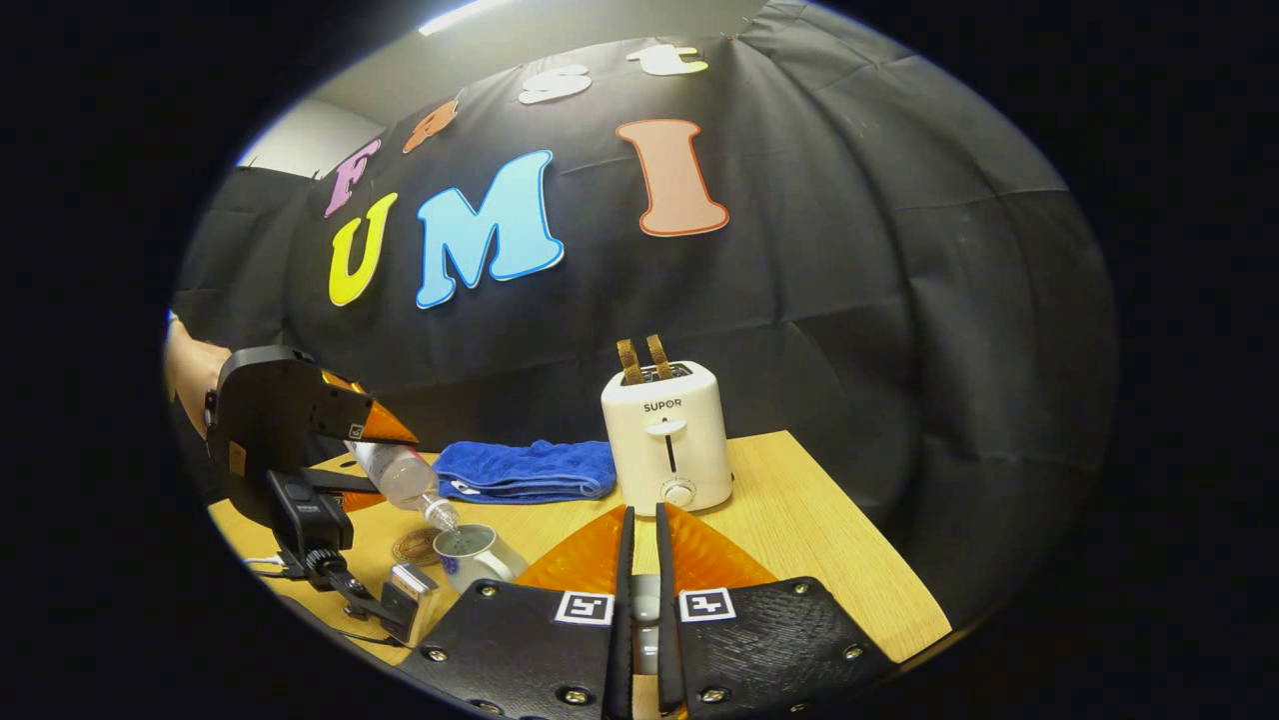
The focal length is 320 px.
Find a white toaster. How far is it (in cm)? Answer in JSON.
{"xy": [663, 413], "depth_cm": 29.1}
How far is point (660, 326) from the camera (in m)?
0.521
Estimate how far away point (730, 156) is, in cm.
46.0
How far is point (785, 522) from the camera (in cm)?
25.0
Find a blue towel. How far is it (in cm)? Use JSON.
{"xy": [491, 473], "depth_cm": 42.6}
